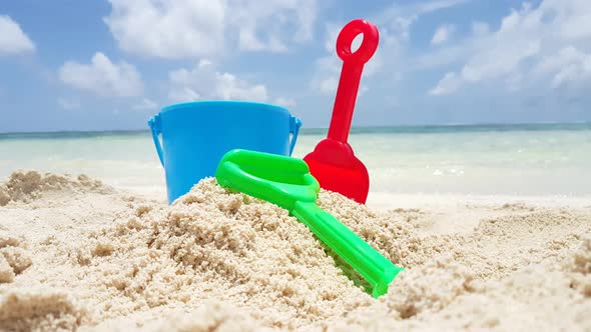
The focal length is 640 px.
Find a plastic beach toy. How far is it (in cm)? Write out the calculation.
Pixel: (304, 206)
Edge pixels: (227, 152), (392, 280)
Span in the image = √((392 − 227)² + (280 − 152)²) = 209 px
Actual span ≈ 18.2 cm
Distance = focal length × actual span / span in the image = 640 × 18.2 / 209 = 55.7 cm
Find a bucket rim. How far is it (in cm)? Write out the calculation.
Pixel: (224, 103)
Edge pixels: (162, 107), (288, 110)
Span in the image = √((288 − 162)² + (110 − 107)²) = 126 px
Actual span ≈ 13.7 cm
Distance = focal length × actual span / span in the image = 640 × 13.7 / 126 = 69.6 cm
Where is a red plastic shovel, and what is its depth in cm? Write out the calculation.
Pixel: (336, 145)
Edge pixels: (336, 191), (358, 19)
Span in the image = √((358 − 336)² + (191 − 19)²) = 173 px
Actual span ≈ 19.2 cm
Distance = focal length × actual span / span in the image = 640 × 19.2 / 173 = 71.0 cm
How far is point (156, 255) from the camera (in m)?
0.486
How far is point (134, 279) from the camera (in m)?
0.461
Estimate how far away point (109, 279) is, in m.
0.460
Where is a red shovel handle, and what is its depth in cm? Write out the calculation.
Pixel: (351, 74)
Edge pixels: (337, 139), (362, 20)
Span in the image = √((362 − 337)² + (139 − 20)²) = 122 px
Actual span ≈ 13.4 cm
Distance = focal length × actual span / span in the image = 640 × 13.4 / 122 = 70.3 cm
